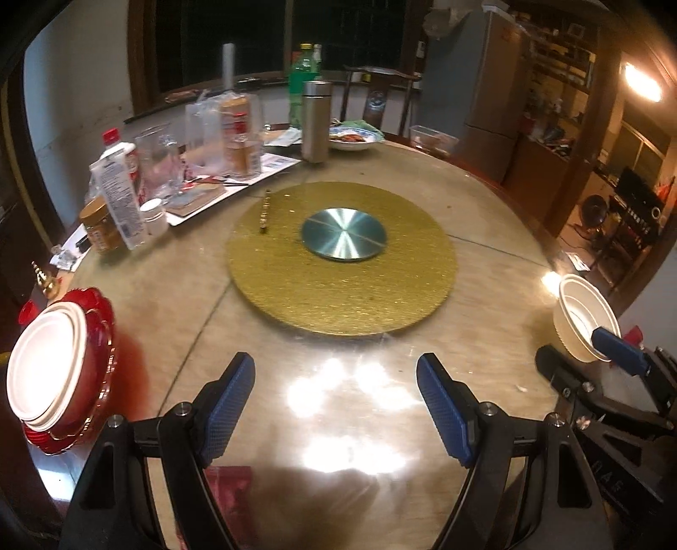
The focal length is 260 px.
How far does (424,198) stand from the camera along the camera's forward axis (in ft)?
1.664

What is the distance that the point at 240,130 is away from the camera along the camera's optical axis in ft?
1.321

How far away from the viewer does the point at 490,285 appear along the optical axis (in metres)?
0.354

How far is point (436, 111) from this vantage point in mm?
1333

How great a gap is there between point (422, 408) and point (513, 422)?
194mm

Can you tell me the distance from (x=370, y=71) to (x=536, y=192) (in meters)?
1.471

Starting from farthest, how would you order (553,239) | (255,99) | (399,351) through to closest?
(553,239), (255,99), (399,351)

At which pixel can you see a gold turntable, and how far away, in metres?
(343, 258), 0.331 metres

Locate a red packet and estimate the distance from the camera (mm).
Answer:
(231, 487), 165 mm

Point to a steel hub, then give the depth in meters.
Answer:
[344,233], 0.365 meters

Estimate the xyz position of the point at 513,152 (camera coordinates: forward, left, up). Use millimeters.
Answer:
(1464, -1372, 1023)

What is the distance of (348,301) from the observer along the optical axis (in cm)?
29.2

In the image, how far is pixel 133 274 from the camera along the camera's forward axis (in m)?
0.322

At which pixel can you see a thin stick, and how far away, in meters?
(265, 212), 0.386 meters

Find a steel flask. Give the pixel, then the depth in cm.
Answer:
(315,121), 47.0 cm

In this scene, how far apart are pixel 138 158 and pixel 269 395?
0.434m

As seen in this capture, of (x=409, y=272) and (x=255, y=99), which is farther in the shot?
(x=255, y=99)

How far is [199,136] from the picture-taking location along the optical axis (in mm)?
397

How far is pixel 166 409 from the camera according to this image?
0.681ft

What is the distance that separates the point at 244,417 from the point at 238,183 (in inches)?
16.09

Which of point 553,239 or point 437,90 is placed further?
point 437,90

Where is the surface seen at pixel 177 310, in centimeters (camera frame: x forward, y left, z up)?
(28.9, 20.1, -3.2)

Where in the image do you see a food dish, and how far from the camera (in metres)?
(351, 140), 0.626 metres
